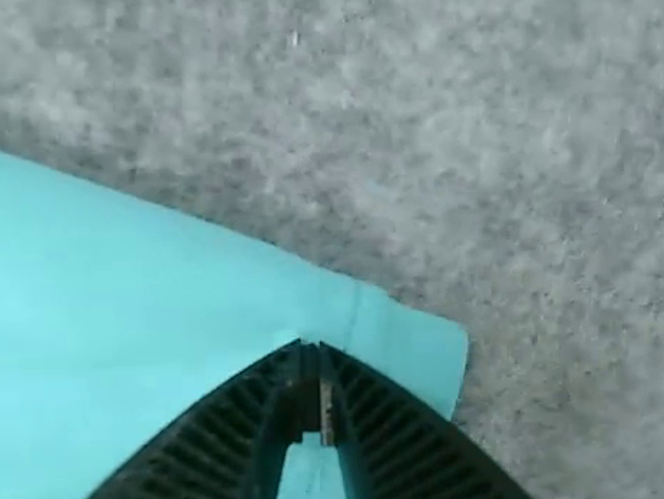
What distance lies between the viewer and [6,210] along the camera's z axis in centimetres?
13.5

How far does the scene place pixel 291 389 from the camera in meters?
0.12

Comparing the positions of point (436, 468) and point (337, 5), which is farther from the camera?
point (337, 5)

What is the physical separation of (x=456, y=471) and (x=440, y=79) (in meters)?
0.08

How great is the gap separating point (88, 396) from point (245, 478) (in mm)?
63

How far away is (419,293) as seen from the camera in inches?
5.68

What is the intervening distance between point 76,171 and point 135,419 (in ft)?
0.18

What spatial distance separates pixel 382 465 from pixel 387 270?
5.5cm

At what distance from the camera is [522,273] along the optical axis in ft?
0.47

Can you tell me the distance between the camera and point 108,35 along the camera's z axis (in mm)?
137

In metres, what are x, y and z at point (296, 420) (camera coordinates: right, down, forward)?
(-0.007, 0.032, 0.121)

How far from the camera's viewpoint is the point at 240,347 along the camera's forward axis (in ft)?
0.46

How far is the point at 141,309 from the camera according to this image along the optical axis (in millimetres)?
140

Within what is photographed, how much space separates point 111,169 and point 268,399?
2.55 inches

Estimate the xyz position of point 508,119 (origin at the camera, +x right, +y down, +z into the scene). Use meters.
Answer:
(0.036, -0.027, 0.134)

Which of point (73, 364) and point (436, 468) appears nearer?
point (436, 468)

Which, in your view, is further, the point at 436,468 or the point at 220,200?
the point at 220,200

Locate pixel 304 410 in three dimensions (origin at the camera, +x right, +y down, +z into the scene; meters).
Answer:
(-0.005, 0.030, 0.121)

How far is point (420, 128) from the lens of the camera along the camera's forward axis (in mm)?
137

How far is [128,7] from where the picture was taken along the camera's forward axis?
13.6 cm

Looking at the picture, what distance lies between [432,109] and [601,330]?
63mm
